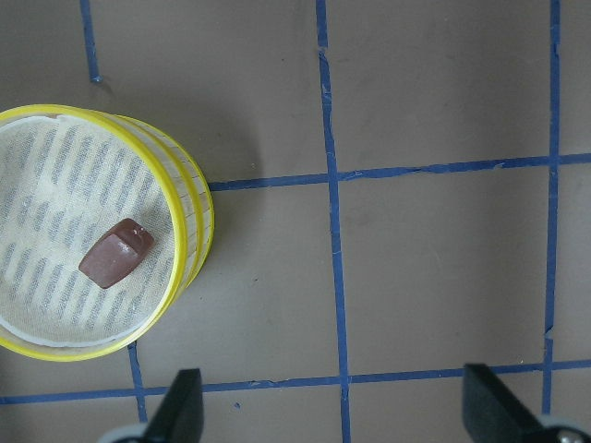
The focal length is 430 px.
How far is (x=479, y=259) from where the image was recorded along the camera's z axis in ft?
1.570

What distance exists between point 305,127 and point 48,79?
278 millimetres

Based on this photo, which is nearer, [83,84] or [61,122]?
[61,122]

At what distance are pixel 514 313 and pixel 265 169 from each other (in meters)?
0.327

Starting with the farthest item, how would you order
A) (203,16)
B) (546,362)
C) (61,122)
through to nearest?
(546,362), (203,16), (61,122)

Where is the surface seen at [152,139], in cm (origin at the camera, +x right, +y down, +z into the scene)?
(-12.9, -7.3, 38.4)

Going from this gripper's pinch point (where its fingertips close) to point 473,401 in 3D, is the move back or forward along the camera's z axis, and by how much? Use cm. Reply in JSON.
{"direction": "back", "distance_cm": 2.3}

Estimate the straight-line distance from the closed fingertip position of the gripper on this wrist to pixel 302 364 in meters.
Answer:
0.364

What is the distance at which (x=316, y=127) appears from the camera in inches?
18.09

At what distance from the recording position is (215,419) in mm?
521

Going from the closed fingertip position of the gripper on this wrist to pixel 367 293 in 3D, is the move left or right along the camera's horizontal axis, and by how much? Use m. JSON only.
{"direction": "right", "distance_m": 0.069}

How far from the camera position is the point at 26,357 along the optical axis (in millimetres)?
511

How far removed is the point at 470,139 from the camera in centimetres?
45.5

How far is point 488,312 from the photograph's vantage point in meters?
0.490

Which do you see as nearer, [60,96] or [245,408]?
[60,96]

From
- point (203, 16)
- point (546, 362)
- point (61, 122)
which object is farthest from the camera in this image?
point (546, 362)

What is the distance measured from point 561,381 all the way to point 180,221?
0.474 m

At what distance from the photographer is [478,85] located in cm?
44.7

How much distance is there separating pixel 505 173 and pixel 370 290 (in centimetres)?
19.3

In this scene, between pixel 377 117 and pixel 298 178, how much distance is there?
10.5 centimetres

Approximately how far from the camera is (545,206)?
466mm

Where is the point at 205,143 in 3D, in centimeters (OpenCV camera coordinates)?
(-10.0, -8.5, 46.5)

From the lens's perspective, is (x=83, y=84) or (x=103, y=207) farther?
(x=83, y=84)

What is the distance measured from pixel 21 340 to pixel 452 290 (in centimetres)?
43.9

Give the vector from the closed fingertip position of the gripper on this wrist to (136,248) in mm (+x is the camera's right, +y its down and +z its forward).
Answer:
(-155, -34, 221)

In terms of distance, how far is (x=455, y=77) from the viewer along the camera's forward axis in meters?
0.446

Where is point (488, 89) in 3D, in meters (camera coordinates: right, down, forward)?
(0.199, -0.138, 0.447)
